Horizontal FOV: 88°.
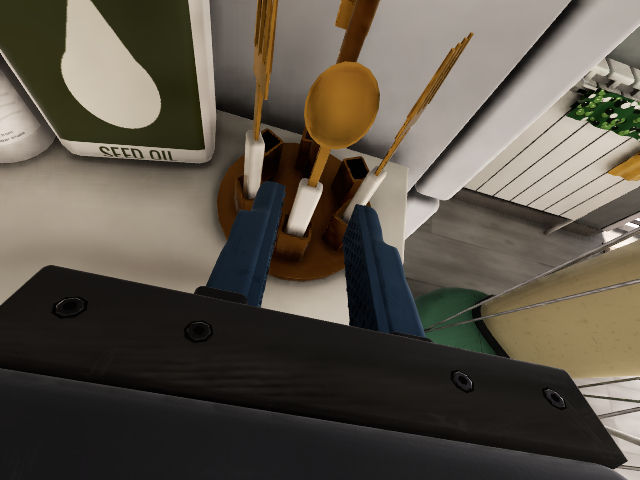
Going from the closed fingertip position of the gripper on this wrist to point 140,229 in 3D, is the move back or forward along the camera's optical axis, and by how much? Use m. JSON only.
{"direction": "forward", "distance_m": 0.130}

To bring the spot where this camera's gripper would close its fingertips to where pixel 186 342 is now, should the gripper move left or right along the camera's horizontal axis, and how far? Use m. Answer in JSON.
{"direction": "left", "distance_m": 0.020}

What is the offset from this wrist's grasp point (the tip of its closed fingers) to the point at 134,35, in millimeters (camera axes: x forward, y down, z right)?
(46, -109, -108)

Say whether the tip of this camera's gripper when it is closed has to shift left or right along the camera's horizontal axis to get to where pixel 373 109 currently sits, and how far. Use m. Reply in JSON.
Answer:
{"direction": "right", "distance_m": 0.025}

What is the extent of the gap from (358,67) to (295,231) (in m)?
0.143

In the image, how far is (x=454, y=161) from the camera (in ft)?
1.307

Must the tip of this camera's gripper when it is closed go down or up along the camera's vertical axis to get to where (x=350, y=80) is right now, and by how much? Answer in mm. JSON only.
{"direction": "up", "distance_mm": 54}

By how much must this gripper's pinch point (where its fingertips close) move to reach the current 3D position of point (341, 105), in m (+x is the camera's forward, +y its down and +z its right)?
(0.000, -0.049, 0.012)

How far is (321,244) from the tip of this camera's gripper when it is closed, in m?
0.155

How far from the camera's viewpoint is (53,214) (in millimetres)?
271

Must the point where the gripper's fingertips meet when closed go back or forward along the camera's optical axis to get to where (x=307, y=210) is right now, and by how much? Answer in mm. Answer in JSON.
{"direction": "forward", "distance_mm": 73}

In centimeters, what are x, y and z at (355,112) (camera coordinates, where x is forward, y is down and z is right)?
(15.3, -5.9, 1.6)

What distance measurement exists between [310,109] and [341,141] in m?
0.023

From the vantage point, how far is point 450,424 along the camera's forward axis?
5.6 centimetres

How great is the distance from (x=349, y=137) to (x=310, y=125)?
0.020 metres

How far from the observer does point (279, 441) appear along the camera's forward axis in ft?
0.151

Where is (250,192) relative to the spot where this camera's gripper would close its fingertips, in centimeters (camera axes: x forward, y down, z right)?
(10.4, -2.4, -5.1)

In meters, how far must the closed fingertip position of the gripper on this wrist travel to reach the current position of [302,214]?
0.079

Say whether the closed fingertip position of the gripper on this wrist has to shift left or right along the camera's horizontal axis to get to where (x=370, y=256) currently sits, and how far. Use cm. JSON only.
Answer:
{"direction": "right", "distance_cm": 2.0}

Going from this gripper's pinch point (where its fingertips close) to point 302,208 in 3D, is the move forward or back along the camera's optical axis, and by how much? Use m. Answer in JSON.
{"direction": "forward", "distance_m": 0.072}
